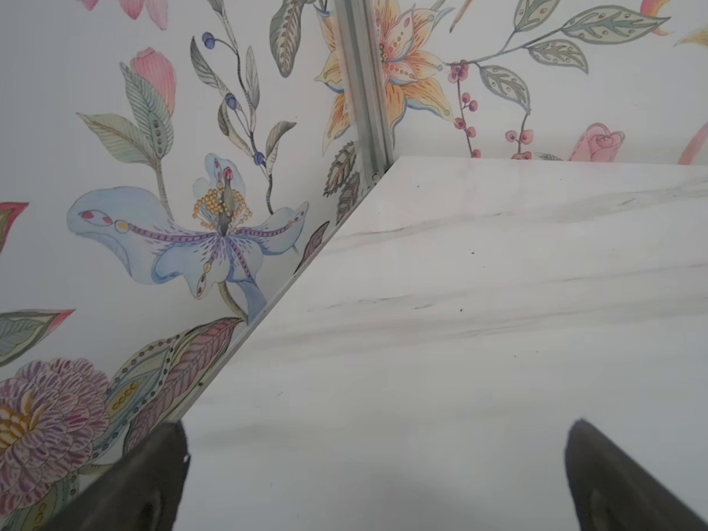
**How far off is the point at x=45, y=51 from whoever took this picture in metres?**
0.226 m

**What distance separates the point at x=635, y=241 from the camera in metres?**
0.308 m

**What's the distance from my viewpoint to the point at x=559, y=268 in metres?**
0.303 m

**Need depth of the point at x=8, y=501 from the camera. In metres, please.**
0.254 m

**distance the point at x=18, y=234 and the point at x=635, y=241
In metres, please.**
0.430 m

**How far is the point at x=442, y=496 from where the picture was taken in metres?**
0.202 m

**Let me know the depth of the point at x=285, y=275. In metres, please.**
0.441 m

**Guess how far the point at x=18, y=234 is from the lens. In metres, please.**
0.233 m

